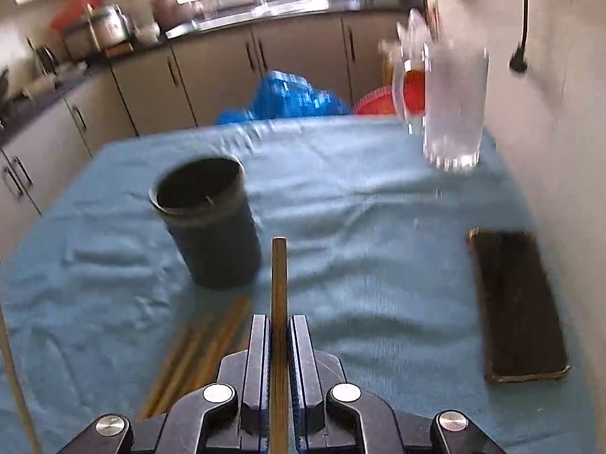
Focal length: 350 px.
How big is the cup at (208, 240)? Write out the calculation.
Real span ≈ 12.5 cm
Edges: (191, 159), (219, 290)
Span in the image = sqrt((219 - 191)^2 + (290 - 159)^2) = 134 px
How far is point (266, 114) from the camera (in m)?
0.91
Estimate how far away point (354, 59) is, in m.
1.24
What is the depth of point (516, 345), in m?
0.21
